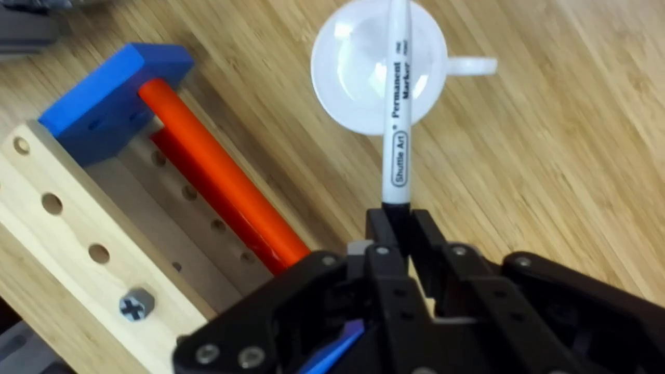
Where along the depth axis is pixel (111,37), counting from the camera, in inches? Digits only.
12.1

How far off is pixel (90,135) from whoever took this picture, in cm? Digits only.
25.5

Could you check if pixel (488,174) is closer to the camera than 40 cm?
Yes

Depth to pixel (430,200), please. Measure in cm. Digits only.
30.8

